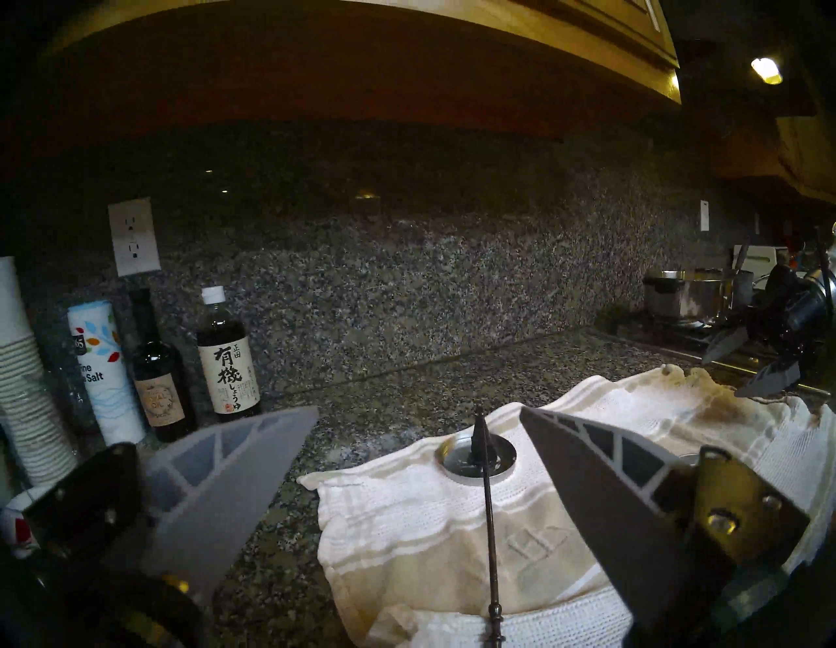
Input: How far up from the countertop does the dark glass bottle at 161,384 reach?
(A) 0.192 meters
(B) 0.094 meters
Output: A
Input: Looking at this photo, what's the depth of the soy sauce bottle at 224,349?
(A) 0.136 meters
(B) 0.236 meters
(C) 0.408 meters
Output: C
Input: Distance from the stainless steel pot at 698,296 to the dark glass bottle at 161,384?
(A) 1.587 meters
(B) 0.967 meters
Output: B
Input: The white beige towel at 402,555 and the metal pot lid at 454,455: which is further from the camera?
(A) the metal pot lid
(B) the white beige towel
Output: A
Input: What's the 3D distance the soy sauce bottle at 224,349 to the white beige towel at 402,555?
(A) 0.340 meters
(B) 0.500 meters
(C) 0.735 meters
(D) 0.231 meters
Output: A
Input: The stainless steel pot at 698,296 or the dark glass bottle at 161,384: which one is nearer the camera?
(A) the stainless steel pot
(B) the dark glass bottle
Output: B
